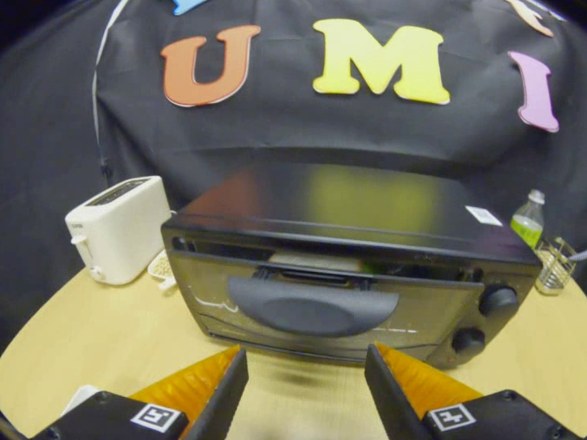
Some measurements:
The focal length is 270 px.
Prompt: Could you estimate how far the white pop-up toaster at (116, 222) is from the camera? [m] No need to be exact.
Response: 0.35 metres

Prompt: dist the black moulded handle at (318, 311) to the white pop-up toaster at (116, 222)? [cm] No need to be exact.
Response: 38 centimetres

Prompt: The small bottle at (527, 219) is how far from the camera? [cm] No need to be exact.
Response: 33 centimetres

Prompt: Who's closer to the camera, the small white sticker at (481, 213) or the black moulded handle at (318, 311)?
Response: the black moulded handle

